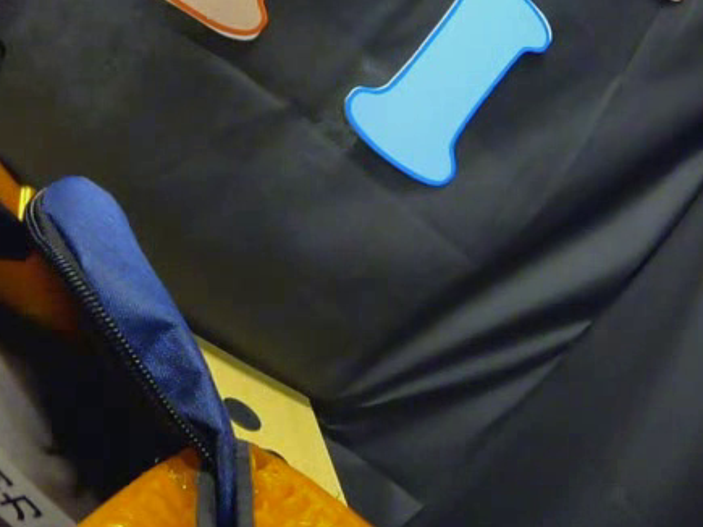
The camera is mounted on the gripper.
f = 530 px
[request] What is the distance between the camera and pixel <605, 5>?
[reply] 57.8 cm
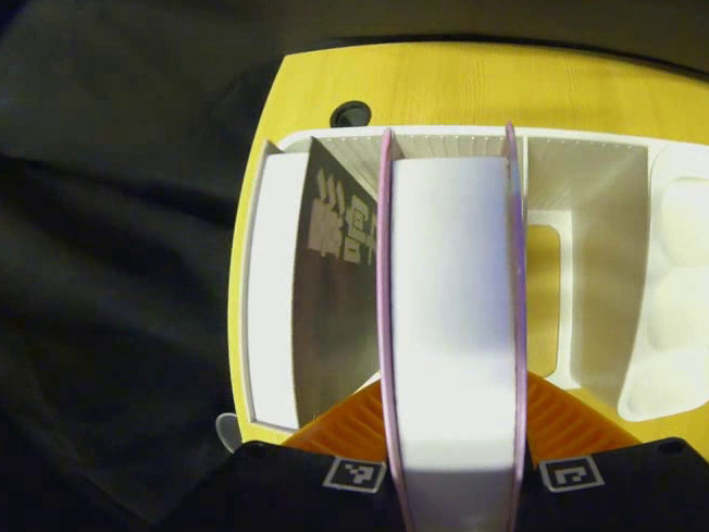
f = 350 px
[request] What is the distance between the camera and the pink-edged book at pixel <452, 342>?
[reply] 7.8 cm
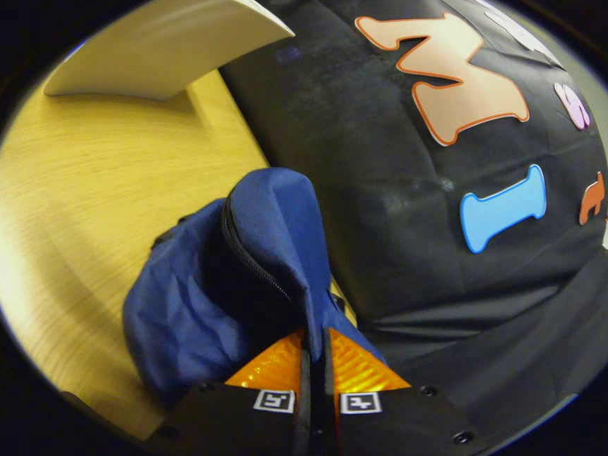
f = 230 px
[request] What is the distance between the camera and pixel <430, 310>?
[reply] 52.8 cm
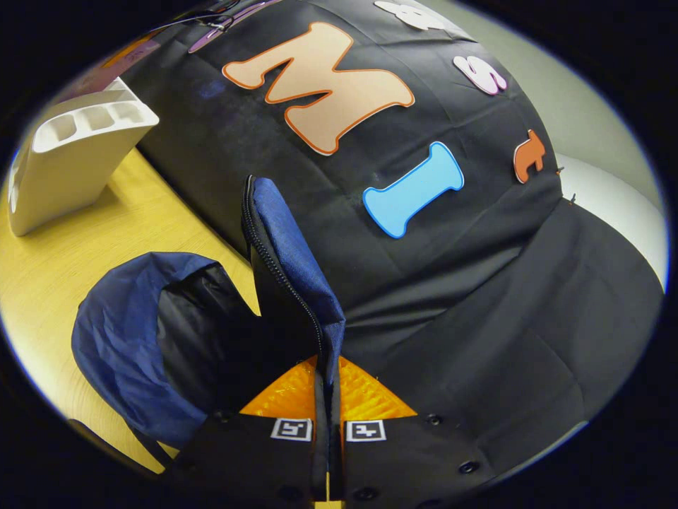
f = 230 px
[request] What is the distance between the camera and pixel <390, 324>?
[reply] 75.6 cm
